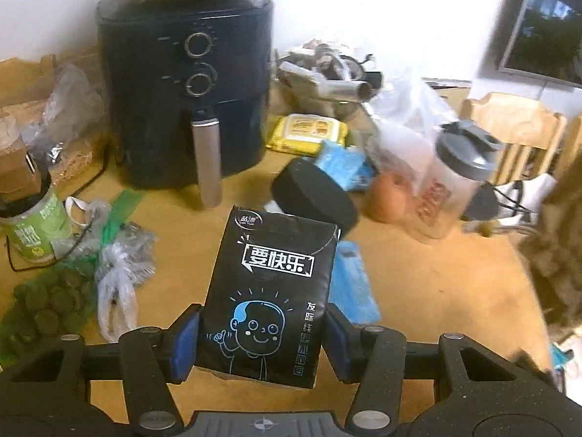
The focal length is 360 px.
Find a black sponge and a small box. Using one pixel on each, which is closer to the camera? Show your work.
Black sponge: pixel (302, 189), depth ≈ 43.4 cm
Small box: pixel (264, 310), depth ≈ 12.7 cm
Depths: 12.7 < 43.4
Closer: small box
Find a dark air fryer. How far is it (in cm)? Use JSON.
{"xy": [186, 66], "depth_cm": 39.3}
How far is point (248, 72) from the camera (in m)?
0.442
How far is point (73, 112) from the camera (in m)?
0.569
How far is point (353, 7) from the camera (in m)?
0.761
